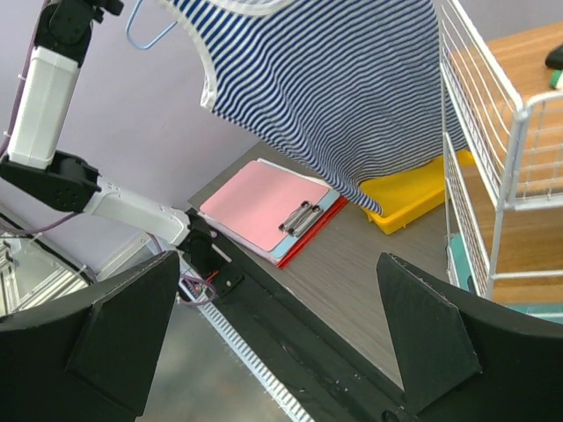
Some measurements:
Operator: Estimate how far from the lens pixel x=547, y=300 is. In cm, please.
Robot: About 30.8 cm.
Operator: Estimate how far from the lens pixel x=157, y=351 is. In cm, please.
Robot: About 12.2 cm.
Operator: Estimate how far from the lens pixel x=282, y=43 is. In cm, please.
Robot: About 47.5 cm.
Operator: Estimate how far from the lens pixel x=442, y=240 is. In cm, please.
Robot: About 66.4 cm.
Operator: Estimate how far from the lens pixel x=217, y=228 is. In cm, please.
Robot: About 90.2 cm.
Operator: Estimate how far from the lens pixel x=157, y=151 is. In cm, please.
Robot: About 95.5 cm.
